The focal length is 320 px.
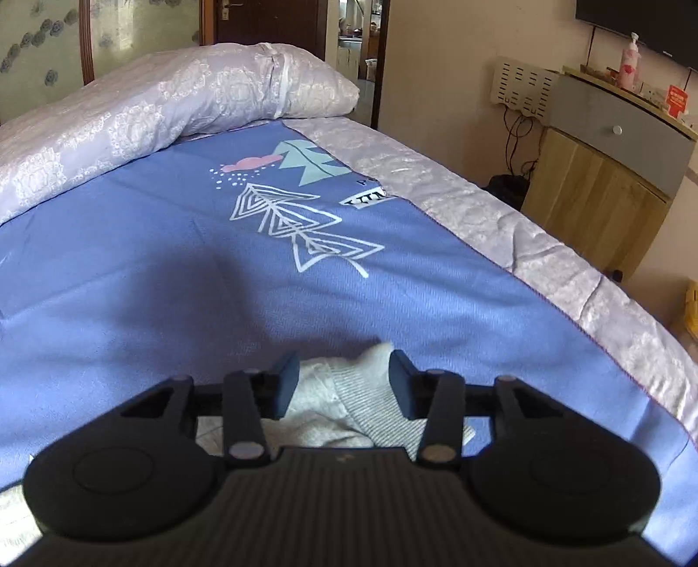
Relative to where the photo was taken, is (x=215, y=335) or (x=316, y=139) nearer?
(x=215, y=335)

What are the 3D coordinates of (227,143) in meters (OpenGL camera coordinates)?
(-0.193, 0.234, -0.492)

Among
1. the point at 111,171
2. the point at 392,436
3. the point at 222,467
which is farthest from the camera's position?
the point at 111,171

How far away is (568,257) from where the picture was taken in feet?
1.013

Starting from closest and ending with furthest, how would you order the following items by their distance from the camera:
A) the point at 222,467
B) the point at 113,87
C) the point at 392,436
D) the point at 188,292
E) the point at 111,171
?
the point at 222,467 < the point at 392,436 < the point at 188,292 < the point at 111,171 < the point at 113,87

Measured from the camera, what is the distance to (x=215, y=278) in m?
0.260

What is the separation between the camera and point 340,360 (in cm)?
19.8

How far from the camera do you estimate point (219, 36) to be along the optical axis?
141.7 centimetres

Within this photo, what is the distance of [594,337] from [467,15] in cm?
143.9

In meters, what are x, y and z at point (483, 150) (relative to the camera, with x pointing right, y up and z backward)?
(0.618, 0.574, -1.250)

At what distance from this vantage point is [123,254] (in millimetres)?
277

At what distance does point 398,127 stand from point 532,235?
1.561 m

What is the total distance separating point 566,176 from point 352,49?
2436 millimetres

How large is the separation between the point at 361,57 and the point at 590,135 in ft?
8.223

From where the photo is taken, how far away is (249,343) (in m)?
0.214

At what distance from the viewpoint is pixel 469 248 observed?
0.308 metres

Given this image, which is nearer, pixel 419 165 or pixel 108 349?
pixel 108 349

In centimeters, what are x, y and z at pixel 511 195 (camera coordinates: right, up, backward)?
(59.8, 30.5, -101.1)

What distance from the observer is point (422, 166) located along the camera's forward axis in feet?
1.489

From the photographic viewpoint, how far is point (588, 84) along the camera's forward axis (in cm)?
51.5

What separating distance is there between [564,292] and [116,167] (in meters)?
0.680

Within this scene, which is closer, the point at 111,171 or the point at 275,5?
the point at 111,171

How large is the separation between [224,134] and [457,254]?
18.27 inches
